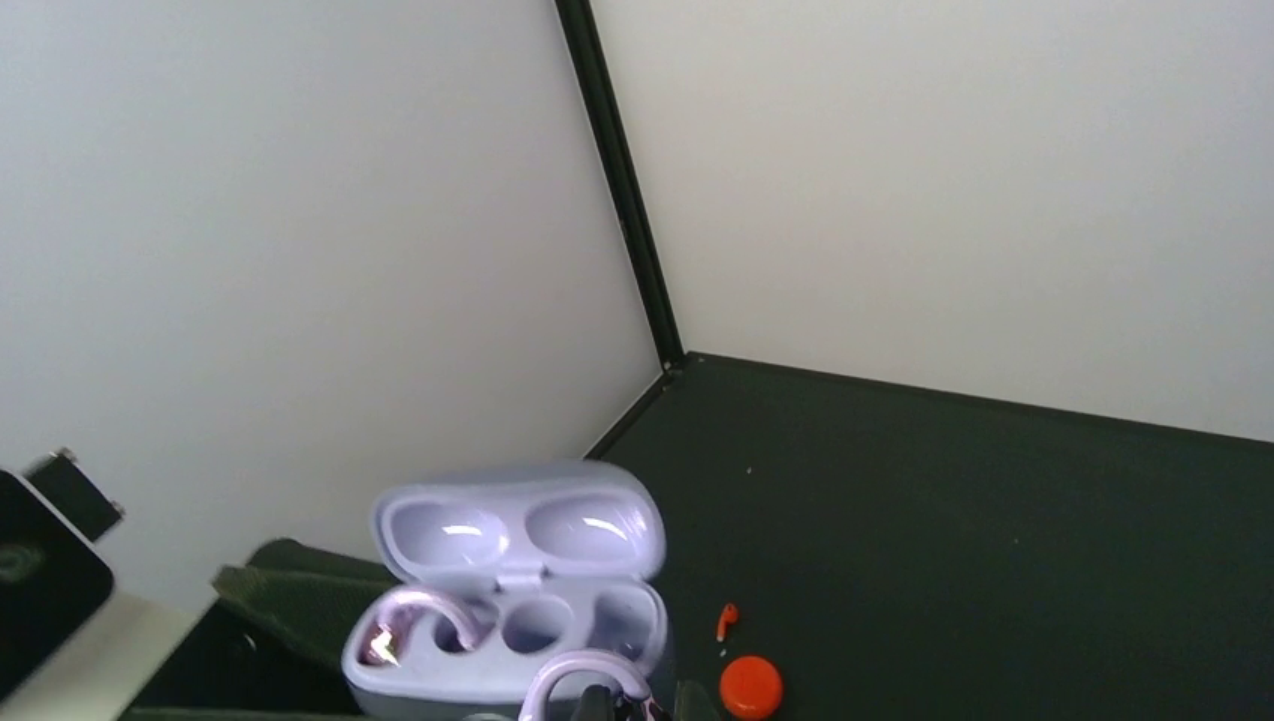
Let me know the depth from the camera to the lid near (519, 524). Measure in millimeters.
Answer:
128
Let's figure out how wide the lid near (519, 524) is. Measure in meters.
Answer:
0.022
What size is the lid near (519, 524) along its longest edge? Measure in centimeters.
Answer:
5.9
